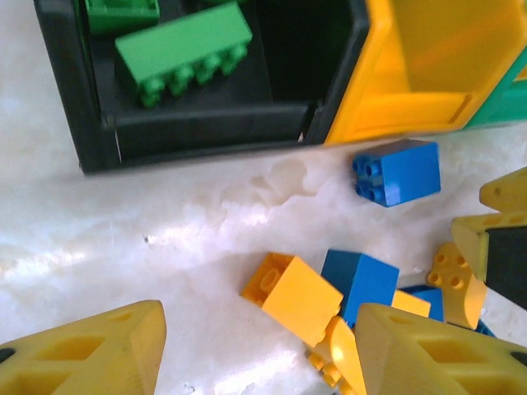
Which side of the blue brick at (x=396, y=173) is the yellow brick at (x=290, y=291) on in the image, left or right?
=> Left
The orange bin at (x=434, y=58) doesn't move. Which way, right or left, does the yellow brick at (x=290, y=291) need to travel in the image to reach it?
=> Right
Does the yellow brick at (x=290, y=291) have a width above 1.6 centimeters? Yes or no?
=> Yes
